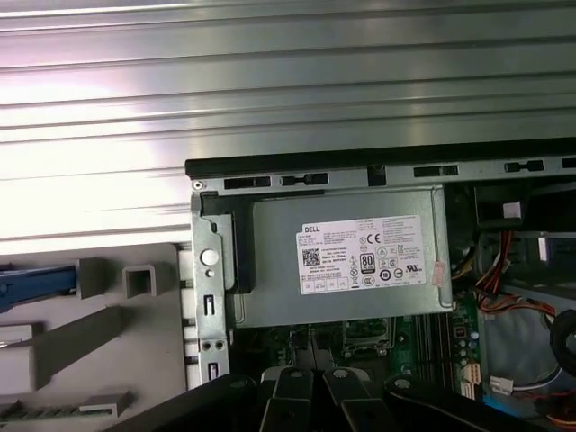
1. Estimate the distance that separates the grey fixture located at (154, 361) and the spot at pixel (429, 103). In inches, please. No need to be exact. Just the number.
15
2. which is deeper the spot at pixel (130, 234) or the disk located at (36, 280)
spot at pixel (130, 234)
3. Find the distance between the spot at pixel (429, 103) and the camera. In inches, please. No need to be exact. Just the number.
15
4. How far does the camera sit from the spot at pixel (436, 39) (inches)? No need to be exact. Just the number.
15
5. What distance is the spot at pixel (138, 127) from the camera at (inches)? No need to be exact. Just the number.
15
6. How much distance lies between the spot at pixel (303, 100) and the disk located at (36, 280), point to point (inches)? No need to be exact. Just the number.
12
